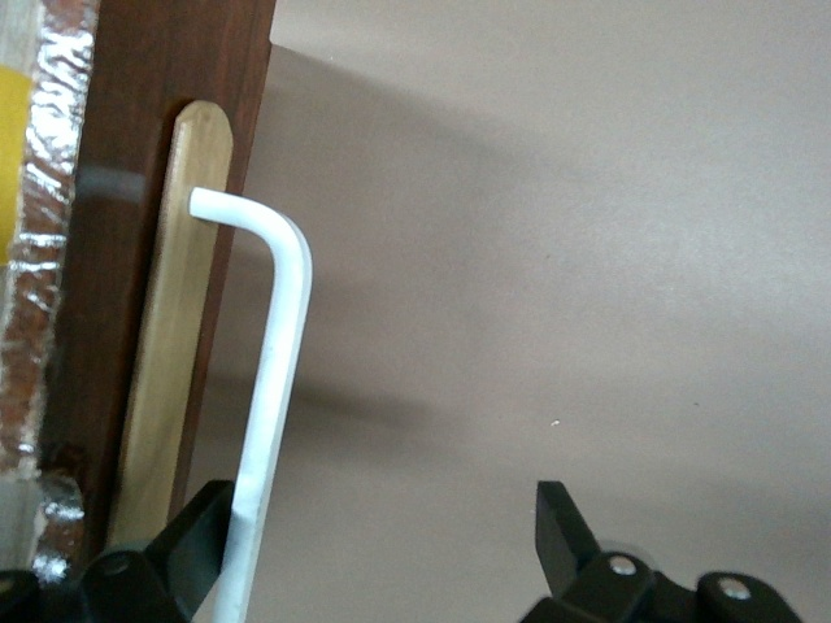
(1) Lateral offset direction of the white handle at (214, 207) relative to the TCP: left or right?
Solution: left
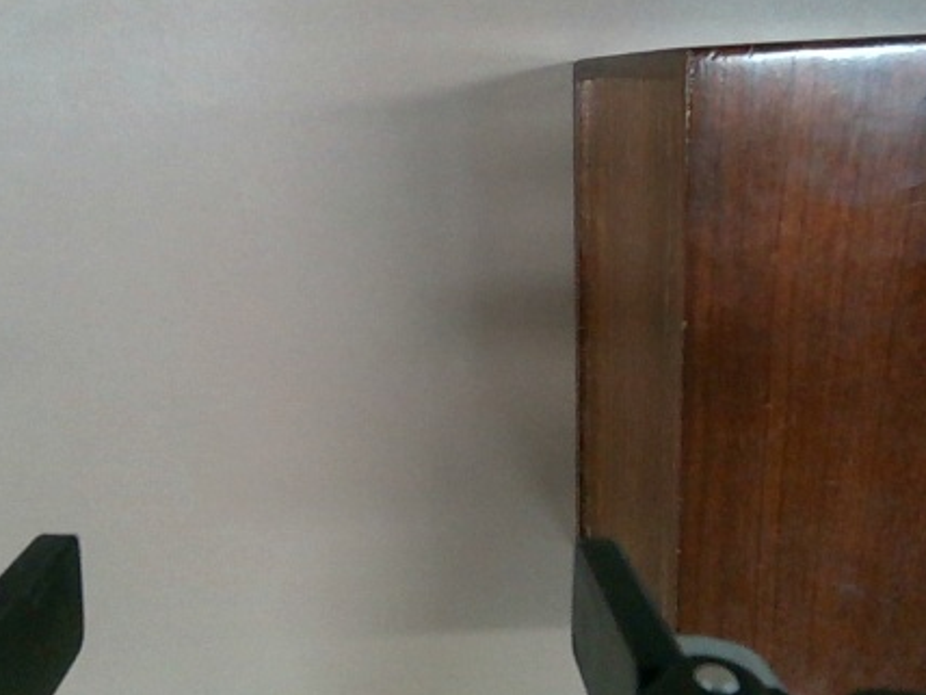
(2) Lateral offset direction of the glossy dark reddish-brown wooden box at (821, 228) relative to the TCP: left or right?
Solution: right
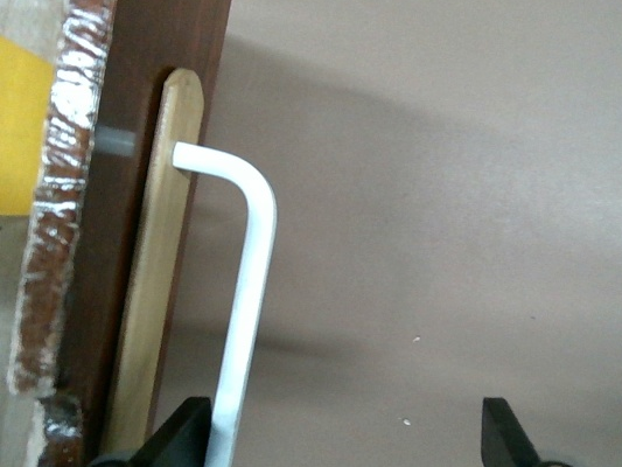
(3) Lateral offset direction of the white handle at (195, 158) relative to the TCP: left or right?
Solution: left
